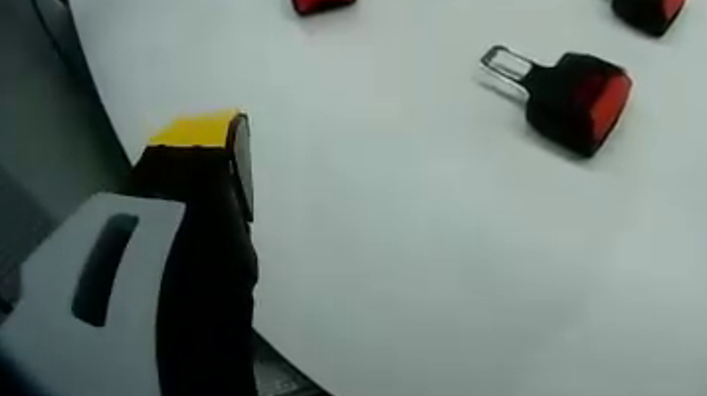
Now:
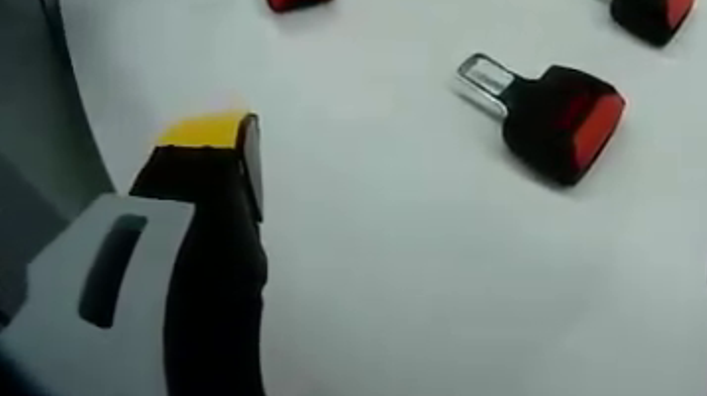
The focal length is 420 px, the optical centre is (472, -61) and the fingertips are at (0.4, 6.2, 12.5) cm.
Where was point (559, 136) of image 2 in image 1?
[578, 112]
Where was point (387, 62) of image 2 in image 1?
[412, 57]
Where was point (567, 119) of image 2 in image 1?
[583, 98]
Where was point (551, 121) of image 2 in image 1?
[569, 101]
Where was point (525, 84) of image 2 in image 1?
[542, 70]
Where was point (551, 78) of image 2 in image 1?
[566, 63]
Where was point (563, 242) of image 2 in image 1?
[578, 212]
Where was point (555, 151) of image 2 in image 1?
[575, 126]
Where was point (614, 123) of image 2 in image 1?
[624, 102]
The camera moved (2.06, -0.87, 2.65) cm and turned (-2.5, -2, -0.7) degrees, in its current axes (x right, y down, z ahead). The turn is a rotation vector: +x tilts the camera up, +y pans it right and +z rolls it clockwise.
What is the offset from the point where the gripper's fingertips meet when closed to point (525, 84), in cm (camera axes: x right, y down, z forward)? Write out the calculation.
Same point in image 1: (542, 70)
Lens distortion: small
Corrected for the turn = (542, 70) rotated by (2.5, 2, 0.7) degrees = (555, 52)
Parallax in y = 52 - 84 = -32 px
Pixels from centre = 52 - (-61) = 113 px
Depth = (focal length · move down - pixels from centre · move ahead) / parallax = (420 · (-0.87) - 113 · 2.65) / (-32) = (-365.4 - 299.45) / (-32) = -664.85 / (-32) = 20.8 cm
Right of the camera ≈ 2.8 cm
Down from the camera ≈ 7.5 cm
From the fingertips = (right, down, depth) - fingertips = (2.8, 7.5, 20.8) - (0.4, 6.2, 12.5) = (2.4, 1.3, 8.3) cm
Would the fingertips close on that exact spot? no
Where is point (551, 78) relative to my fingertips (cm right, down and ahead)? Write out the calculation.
Same point in image 1: (566, 63)
Lens distortion: small
Corrected for the turn = (566, 63) rotated by (2.5, 2, 0.7) degrees = (579, 45)
Parallax in y = 45 - 78 = -33 px
Pixels from centre = 45 - (-61) = 106 px
Depth = (focal length · move down - pixels from centre · move ahead) / parallax = (420 · (-0.87) - 106 · 2.65) / (-33) = (-365.4 - 280.9) / (-33) = -646.3 / (-33) = 19.6 cm
Right of the camera ≈ 3.9 cm
Down from the camera ≈ 6.8 cm
From the fingertips = (right, down, depth) - fingertips = (3.9, 6.8, 19.6) - (0.4, 6.2, 12.5) = (3.5, 0.6, 7.1) cm
Would the fingertips close on that exact spot? no
